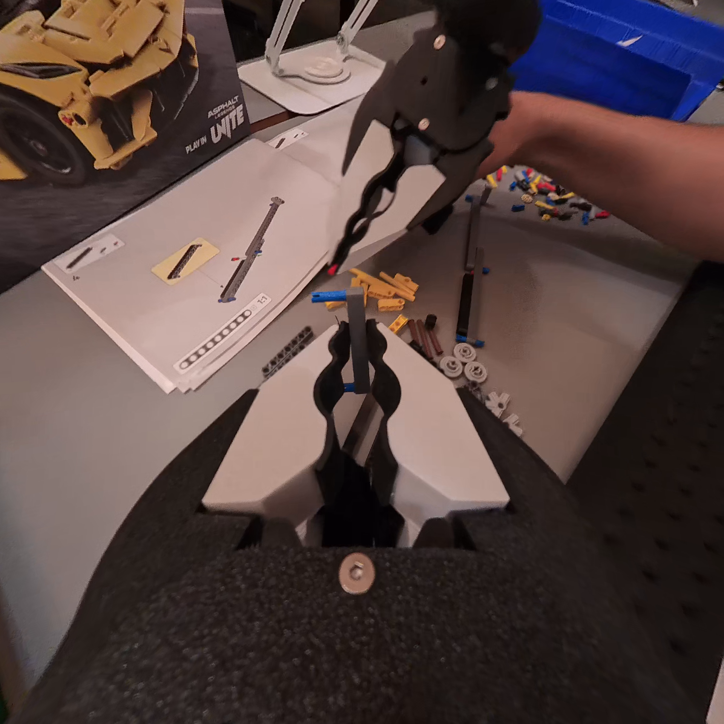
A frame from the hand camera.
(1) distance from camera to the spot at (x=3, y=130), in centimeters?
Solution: 21.2
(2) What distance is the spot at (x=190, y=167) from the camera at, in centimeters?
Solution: 33.8
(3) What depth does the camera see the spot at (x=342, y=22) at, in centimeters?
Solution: 187.7
